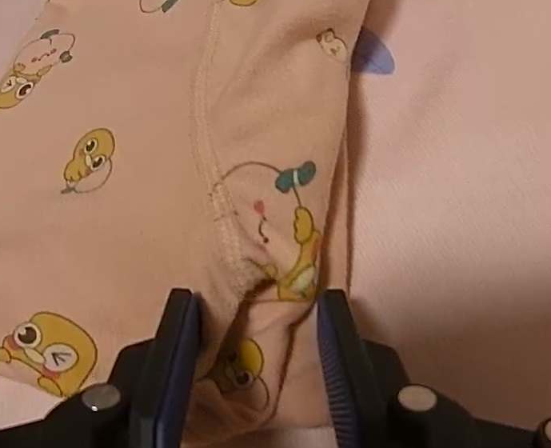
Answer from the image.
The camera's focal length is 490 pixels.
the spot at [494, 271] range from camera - 0.114m
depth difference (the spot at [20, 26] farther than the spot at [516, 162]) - 0.171m
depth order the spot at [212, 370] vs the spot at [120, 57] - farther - the spot at [120, 57]
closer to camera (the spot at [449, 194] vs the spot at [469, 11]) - the spot at [449, 194]
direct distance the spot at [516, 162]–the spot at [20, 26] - 0.327m
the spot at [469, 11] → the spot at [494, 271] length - 0.097m
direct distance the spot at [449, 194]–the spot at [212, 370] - 0.078m
